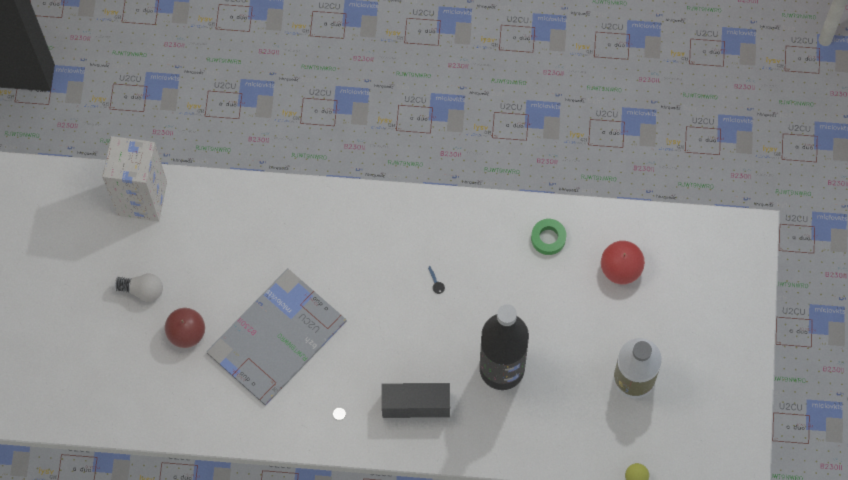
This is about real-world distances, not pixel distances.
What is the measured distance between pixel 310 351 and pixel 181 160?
3.553ft

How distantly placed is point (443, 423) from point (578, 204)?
0.450 metres

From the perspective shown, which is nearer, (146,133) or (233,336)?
(233,336)

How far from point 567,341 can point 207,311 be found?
1.992 feet

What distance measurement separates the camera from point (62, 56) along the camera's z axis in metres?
4.871

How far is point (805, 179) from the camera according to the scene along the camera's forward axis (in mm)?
4766

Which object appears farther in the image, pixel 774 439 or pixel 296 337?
pixel 774 439

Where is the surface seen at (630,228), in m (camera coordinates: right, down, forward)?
(0.352, -0.020, 3.897)

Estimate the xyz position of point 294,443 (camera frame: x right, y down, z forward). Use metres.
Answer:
(-0.214, 0.336, 3.775)

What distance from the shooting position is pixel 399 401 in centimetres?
373.6

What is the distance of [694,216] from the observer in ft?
12.806

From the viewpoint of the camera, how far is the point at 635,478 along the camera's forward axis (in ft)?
12.183

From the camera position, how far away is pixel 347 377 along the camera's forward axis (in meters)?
3.812

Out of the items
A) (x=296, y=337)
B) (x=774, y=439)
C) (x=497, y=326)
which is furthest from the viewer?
(x=774, y=439)

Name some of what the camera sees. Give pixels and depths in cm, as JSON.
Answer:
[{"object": "ball", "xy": [637, 472], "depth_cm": 371.4}, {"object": "book", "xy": [276, 336], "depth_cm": 382.6}]

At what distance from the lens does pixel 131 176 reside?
12.257 feet

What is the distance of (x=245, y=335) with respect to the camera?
3.827 m

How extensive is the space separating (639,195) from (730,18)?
17.86 inches
